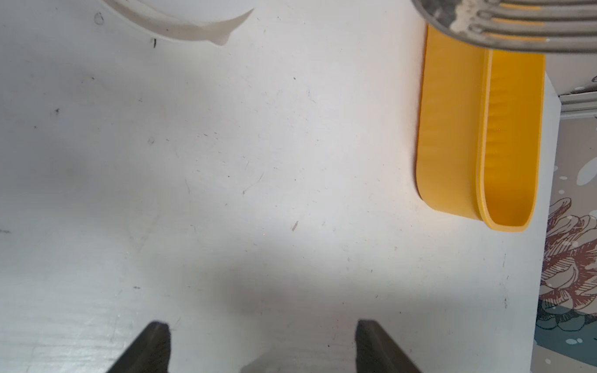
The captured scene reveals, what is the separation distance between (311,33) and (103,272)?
20.1 centimetres

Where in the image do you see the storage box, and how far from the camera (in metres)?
(448,137), 0.290 metres

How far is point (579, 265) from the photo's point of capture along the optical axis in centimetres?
69.7

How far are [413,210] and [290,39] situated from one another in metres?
0.21

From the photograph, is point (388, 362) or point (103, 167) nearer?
point (388, 362)

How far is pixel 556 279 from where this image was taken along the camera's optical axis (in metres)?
0.72

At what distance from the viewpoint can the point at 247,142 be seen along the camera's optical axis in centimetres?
19.0

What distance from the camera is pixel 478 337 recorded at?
1.535ft

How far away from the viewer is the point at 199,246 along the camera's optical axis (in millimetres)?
174

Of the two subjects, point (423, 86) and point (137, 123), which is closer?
point (137, 123)

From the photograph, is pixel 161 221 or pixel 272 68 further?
pixel 272 68

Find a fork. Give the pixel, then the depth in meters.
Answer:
(531, 16), 0.096 meters

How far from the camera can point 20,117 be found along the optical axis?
11.3 cm

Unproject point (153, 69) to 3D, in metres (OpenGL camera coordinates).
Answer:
(-0.079, 0.059, -0.147)

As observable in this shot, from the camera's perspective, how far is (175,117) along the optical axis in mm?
158

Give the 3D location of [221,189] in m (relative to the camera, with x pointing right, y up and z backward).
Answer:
(-0.049, -0.001, -0.181)

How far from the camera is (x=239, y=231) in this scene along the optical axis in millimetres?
191

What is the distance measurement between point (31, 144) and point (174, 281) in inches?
3.77

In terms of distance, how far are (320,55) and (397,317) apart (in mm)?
251
